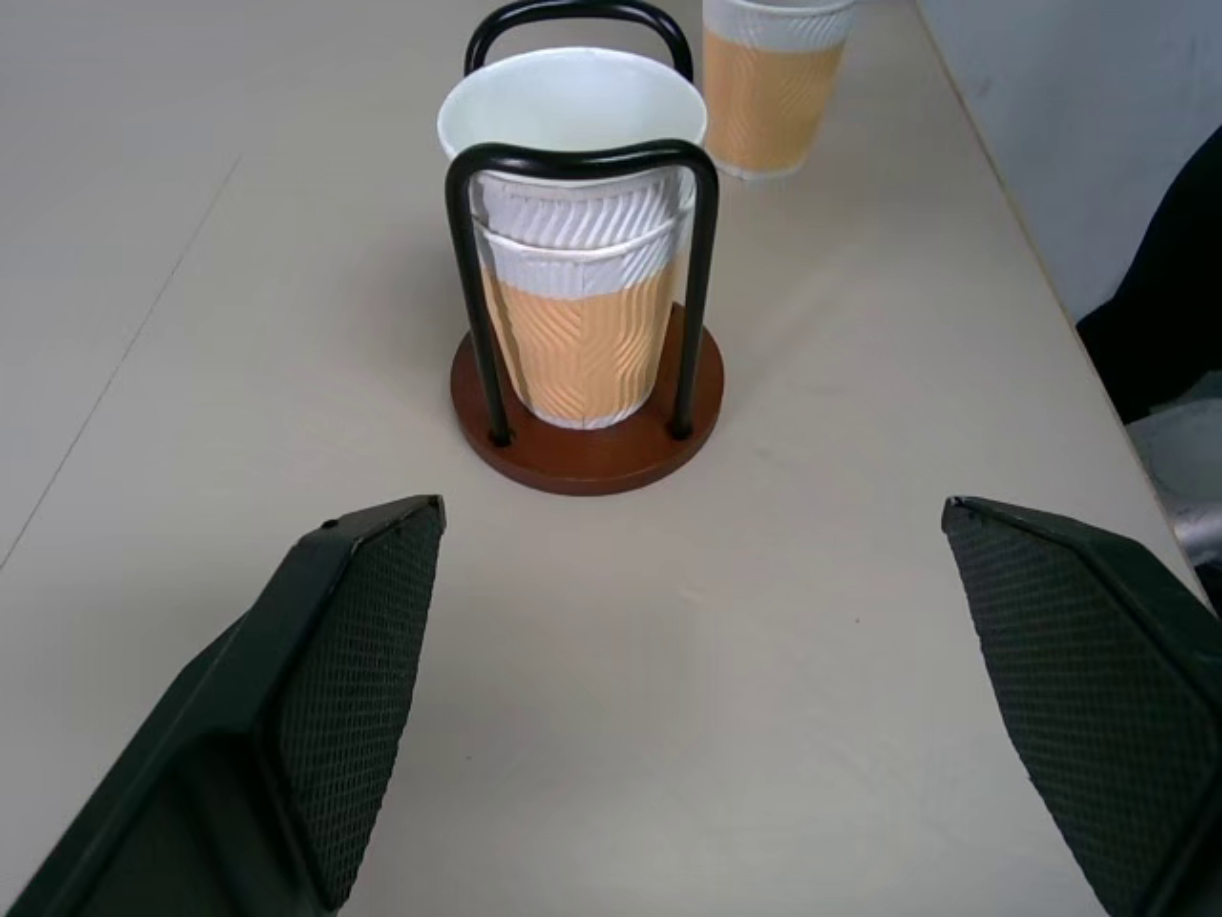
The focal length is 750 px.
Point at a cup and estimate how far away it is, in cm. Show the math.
Pixel: (579, 314)
Opposite edges: (495, 329), (667, 318)
Apparent span = √((667 - 495)² + (329 - 318)²) = 172 px
True span ≈ 5.3 cm
Distance from the camera = focal length × true span / apparent span = 750 × 5.3 / 172 = 23.1 cm
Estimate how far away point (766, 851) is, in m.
0.196
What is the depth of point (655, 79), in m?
0.216
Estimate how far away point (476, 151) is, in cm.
17.5
